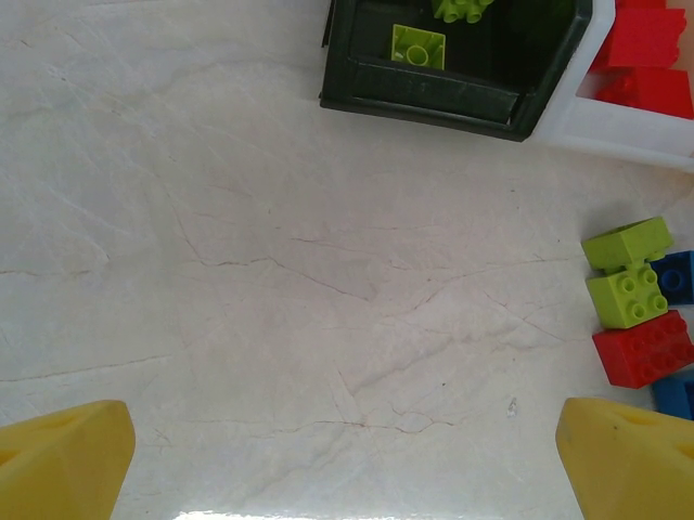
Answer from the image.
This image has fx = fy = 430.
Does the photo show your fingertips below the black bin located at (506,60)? Yes.
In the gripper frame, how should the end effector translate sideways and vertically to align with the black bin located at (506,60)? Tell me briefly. It's 9.9cm right and 7.0cm up in the gripper's frame.
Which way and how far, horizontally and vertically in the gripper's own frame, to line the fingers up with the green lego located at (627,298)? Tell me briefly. Move the gripper 16.8cm right and 5.6cm down.
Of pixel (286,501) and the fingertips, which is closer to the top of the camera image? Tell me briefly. The fingertips are nearer the top of the camera image than pixel (286,501).
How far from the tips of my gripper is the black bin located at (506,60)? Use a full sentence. The black bin located at (506,60) is located 24.5cm from the end effector's fingertips.
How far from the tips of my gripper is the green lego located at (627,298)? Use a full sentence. The green lego located at (627,298) is located 22.8cm from the end effector's fingertips.
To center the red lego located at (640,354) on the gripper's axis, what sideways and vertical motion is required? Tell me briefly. It's 17.2cm right and 8.3cm down.
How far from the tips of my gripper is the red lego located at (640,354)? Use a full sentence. The red lego located at (640,354) is located 22.9cm from the end effector's fingertips.
